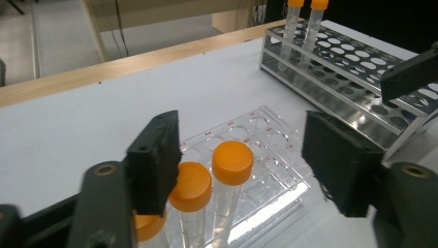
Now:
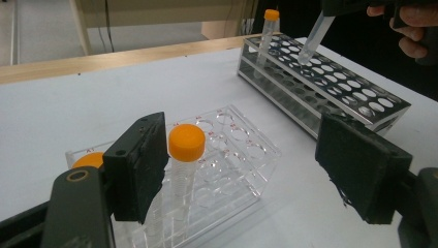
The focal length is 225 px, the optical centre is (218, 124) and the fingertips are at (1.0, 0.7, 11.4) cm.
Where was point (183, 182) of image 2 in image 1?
[225, 199]
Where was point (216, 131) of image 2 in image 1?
[252, 138]
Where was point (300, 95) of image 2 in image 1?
[333, 86]
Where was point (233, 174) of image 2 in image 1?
[276, 183]
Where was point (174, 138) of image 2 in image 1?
[218, 160]
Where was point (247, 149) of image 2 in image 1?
[288, 155]
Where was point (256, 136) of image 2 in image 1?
[296, 140]
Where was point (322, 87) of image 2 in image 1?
[359, 75]
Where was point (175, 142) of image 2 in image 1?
[220, 164]
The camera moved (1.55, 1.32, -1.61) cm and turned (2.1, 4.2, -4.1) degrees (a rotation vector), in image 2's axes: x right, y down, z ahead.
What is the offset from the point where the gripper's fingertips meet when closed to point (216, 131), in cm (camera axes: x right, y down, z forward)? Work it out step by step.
Same point in image 1: (252, 138)
Lens distortion: small
Corrected for the turn = (252, 138) rotated by (-2.1, -4.2, 4.1) degrees = (234, 148)
Parallax in x = 234 - 216 = 18 px
Pixels from centre = 234 - 218 = 16 px
Depth = (focal length × move right - pixels from centre × move ahead) / parallax = (225 × 1.55 - 16 × (-1.61)) / 18 = (348.75 - (-25.76)) / 18 = 374.51 / 18 = 20.8 cm
Right of the camera = (x - centre x) × depth / focal length = (216 - 218) × 20.8 / 225 = -0.2 cm
Down from the camera = (y - centre y) × depth / focal length = (131 - 124) × 20.8 / 225 = 0.6 cm
From the fingertips = (right, down, depth) - fingertips = (-0.2, 0.6, 20.8) - (1.0, 0.7, 11.4) = (-1.2, -0.1, 9.4) cm
Between the fingers? no
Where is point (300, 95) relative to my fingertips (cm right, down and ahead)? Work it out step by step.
Same point in image 1: (333, 86)
Lens distortion: small, but there's too little parallax to triangulate reliably
Depth by eye ≈ 32.5 cm
Right of the camera = (x - centre x) × depth / focal length = (300 - 218) × 32.5 / 225 = 11.8 cm
Down from the camera = (y - centre y) × depth / focal length = (95 - 124) × 32.5 / 225 = -4.2 cm
From the fingertips = (right, down, depth) - fingertips = (11.8, -4.2, 32.5) - (1.0, 0.7, 11.4) = (10.8, -4.9, 21.1) cm
Between the fingers? no
